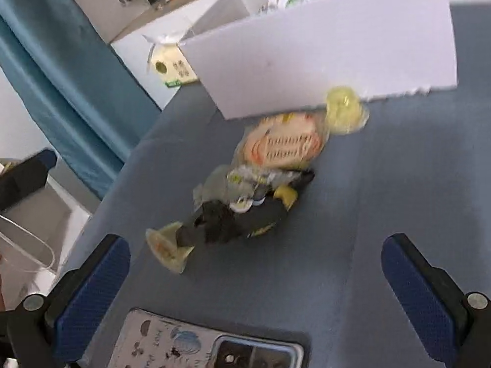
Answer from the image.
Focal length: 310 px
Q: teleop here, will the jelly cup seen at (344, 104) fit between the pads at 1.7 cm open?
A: nope
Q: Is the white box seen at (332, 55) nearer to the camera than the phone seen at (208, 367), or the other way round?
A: phone
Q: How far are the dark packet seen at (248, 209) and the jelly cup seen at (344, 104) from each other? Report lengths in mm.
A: 150
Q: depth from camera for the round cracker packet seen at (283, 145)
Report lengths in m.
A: 0.276
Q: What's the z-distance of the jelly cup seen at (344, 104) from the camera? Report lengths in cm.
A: 28.4
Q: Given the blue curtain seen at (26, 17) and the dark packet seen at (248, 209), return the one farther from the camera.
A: blue curtain
